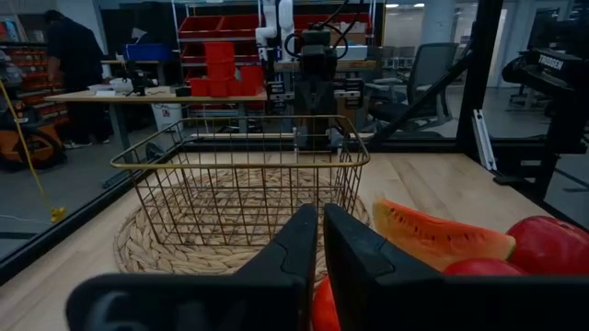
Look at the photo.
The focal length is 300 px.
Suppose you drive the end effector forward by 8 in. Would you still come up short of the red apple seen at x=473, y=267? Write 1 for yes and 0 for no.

0

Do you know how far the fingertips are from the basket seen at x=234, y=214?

14.5 in.

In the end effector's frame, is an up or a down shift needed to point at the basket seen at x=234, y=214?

It's down in the gripper's frame.

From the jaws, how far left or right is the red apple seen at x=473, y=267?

5.4 in right, approximately.

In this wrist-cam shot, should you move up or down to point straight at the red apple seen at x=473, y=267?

It's down.

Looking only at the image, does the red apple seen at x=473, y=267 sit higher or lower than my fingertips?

The red apple seen at x=473, y=267 is lower in the image.

